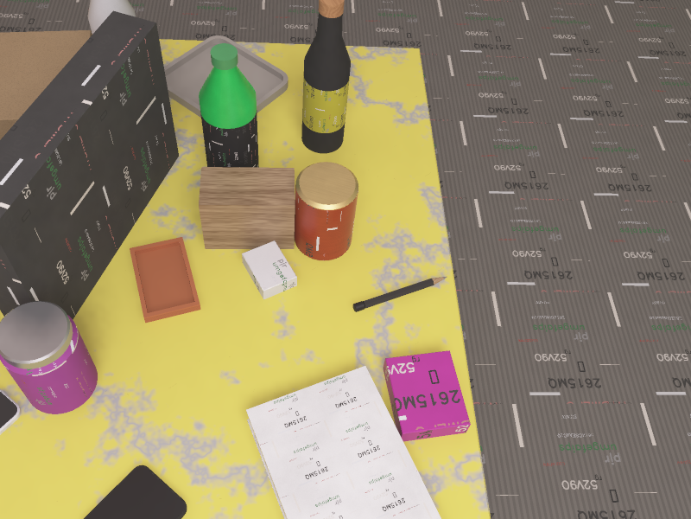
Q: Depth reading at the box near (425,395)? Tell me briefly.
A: Looking through the camera, the box near (425,395) is about 77.2 centimeters away.
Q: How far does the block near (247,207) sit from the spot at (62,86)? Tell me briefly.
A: The spot at (62,86) and the block near (247,207) sit about 23.5 centimeters from each other.
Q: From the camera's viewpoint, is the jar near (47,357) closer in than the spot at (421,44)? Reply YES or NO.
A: YES.
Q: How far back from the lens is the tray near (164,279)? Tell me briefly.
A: In this image, the depth of the tray near (164,279) is roughly 85.9 centimeters.
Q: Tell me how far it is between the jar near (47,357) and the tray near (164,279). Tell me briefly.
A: The distance from the jar near (47,357) to the tray near (164,279) is 21.4 centimeters.
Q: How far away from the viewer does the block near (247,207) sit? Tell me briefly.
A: Along the camera's viewing axis, the block near (247,207) is 82.9 centimeters out.
